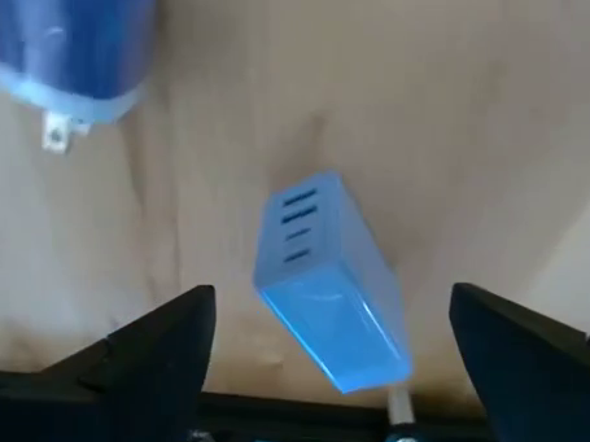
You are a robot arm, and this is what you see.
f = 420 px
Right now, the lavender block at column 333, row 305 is 2 millimeters from the gripper tips.
